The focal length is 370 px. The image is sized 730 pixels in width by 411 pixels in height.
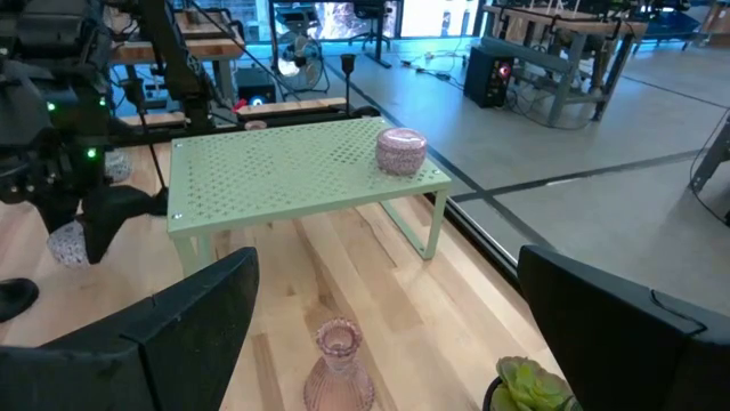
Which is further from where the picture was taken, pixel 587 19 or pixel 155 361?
pixel 587 19

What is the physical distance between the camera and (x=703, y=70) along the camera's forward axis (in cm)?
462.5

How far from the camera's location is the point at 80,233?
1.495 feet

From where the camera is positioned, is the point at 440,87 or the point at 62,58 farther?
the point at 440,87

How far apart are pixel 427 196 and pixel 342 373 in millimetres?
400

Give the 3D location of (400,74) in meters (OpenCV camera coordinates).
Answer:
(0.449, -1.502, 4.302)

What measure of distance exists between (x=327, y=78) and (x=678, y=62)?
186.22 inches

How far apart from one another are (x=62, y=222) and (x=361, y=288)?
39.0 cm

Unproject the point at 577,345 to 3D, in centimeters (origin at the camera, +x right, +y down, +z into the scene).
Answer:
(4.9, 3.2, 8.3)

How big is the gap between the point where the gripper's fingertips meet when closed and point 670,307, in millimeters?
62

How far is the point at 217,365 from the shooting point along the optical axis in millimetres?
82

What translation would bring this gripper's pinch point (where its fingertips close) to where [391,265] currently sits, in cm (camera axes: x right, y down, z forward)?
(3.1, 6.7, 40.9)

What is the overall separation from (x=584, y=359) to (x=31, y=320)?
554mm

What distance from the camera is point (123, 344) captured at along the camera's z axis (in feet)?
0.185

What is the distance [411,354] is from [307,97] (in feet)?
10.794

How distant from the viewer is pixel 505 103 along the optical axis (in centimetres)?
350.5

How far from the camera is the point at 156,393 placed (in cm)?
6.2

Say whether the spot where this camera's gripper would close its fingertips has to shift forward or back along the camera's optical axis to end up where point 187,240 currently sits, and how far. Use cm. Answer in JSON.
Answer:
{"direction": "forward", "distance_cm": 25.2}

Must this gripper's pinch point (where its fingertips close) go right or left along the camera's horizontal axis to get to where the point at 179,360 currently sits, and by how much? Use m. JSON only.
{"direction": "left", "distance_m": 0.044}

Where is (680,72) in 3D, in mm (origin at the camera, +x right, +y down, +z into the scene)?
(3957, -1632, 4552)

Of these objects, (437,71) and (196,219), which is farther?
(437,71)

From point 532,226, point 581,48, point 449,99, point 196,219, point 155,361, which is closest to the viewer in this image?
point 155,361

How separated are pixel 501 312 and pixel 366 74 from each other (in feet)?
13.551

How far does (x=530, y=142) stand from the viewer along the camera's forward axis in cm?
291.7

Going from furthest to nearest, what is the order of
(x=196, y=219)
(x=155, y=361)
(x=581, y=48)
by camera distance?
(x=581, y=48) → (x=196, y=219) → (x=155, y=361)

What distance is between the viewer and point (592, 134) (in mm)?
3085

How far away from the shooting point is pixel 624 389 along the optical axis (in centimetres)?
7.1
